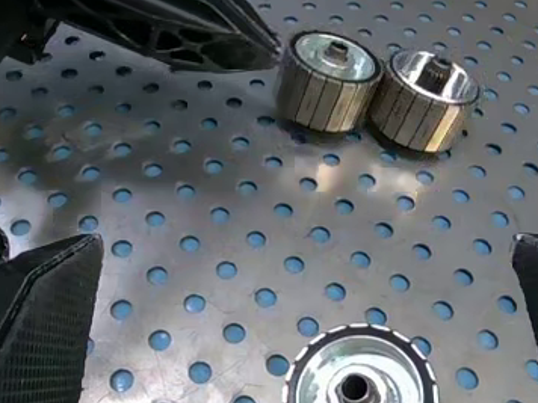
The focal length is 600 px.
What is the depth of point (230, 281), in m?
0.19
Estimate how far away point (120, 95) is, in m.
0.24
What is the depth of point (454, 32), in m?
0.28
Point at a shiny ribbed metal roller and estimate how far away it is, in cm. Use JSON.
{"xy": [328, 71], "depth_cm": 22.2}
